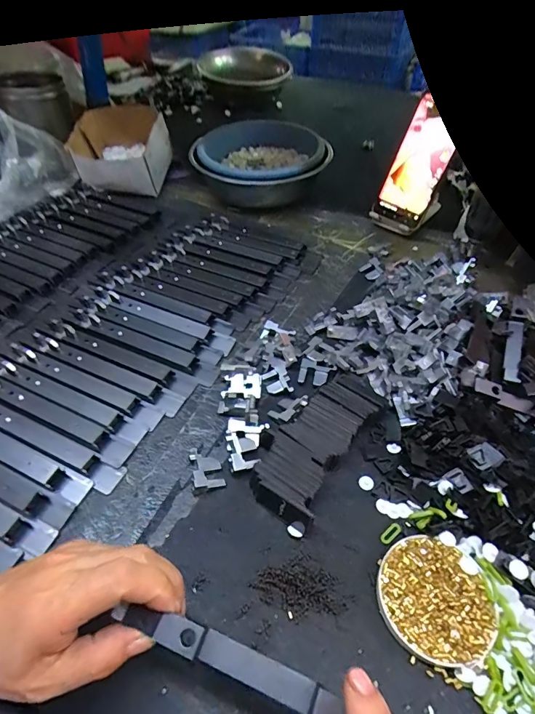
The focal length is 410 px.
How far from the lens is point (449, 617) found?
267 millimetres

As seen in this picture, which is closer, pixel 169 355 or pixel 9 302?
pixel 169 355

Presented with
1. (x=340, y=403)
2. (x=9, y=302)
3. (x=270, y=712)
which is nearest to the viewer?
(x=270, y=712)

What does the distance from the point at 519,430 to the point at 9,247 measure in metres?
0.639

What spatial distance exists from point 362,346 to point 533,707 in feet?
0.983

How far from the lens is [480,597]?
0.893 feet

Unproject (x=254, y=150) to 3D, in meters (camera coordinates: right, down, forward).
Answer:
(-0.022, -0.359, 0.707)

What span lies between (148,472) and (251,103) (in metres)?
0.887

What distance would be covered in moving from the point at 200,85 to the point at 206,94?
0.026 m

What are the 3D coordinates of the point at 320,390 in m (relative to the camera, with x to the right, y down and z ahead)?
(0.051, 0.032, 0.386)

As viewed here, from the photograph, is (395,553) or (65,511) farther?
(65,511)

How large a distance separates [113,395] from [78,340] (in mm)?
90

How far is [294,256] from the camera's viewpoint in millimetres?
551

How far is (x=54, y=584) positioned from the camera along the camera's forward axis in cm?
19.3

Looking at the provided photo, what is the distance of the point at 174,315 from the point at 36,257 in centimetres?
23.5

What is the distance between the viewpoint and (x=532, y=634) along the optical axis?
0.846ft

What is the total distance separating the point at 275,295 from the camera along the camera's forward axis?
0.507 metres

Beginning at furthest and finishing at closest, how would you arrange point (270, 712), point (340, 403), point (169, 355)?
point (169, 355) → point (340, 403) → point (270, 712)

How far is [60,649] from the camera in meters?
0.195

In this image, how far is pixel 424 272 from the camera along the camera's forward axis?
0.479 metres

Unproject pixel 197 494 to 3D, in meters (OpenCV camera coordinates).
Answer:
(-0.057, 0.112, 0.331)

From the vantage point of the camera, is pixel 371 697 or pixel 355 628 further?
pixel 355 628

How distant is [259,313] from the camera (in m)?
0.487
